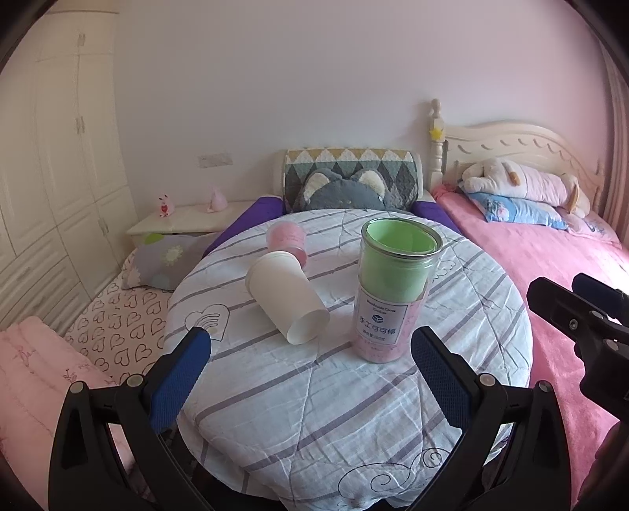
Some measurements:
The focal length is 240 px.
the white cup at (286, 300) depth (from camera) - 24 cm
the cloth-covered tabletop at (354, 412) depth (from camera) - 18 cm
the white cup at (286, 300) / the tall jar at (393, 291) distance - 11 cm
